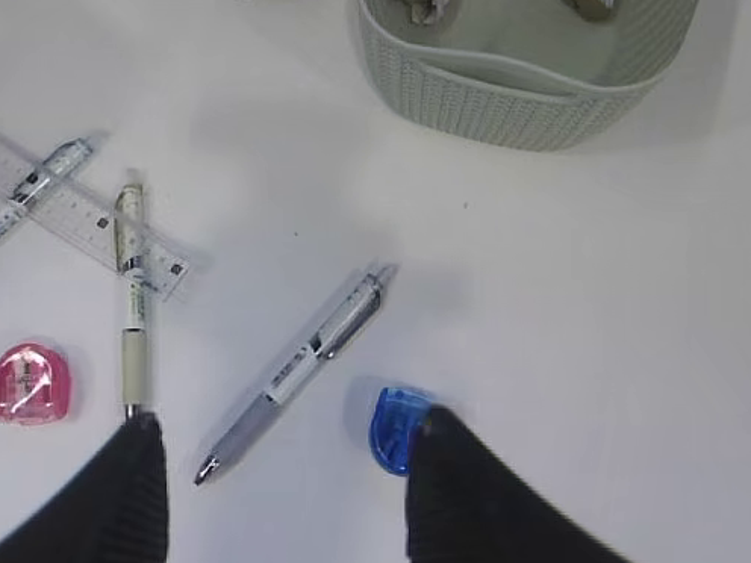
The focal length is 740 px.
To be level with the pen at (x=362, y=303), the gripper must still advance 0.25 m.
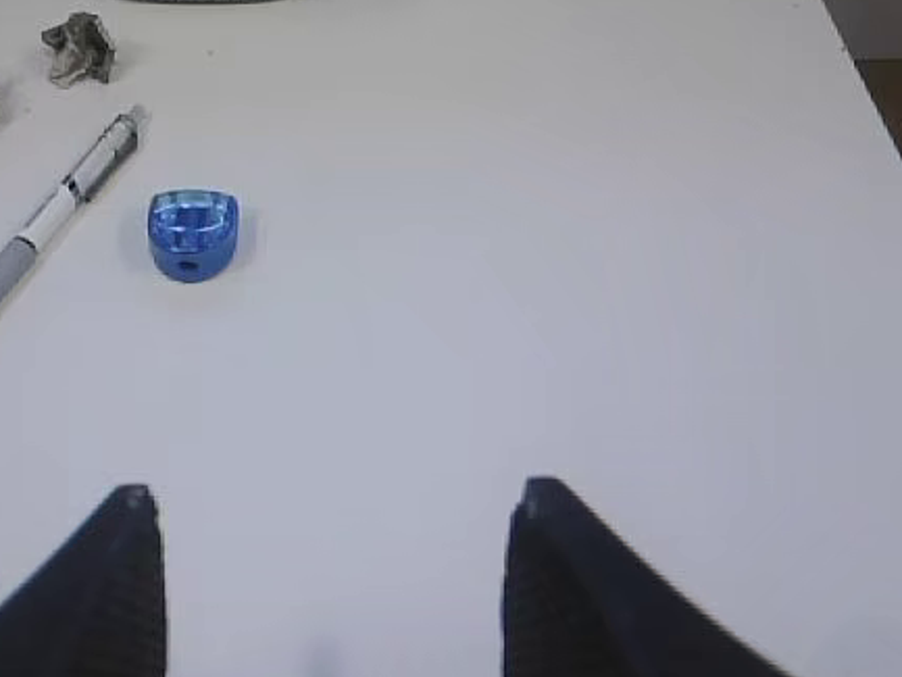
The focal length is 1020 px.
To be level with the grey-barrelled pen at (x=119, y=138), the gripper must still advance 0.36 m.
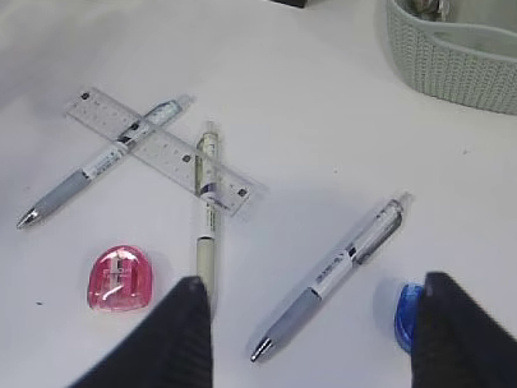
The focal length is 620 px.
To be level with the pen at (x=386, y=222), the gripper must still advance 0.26 m.
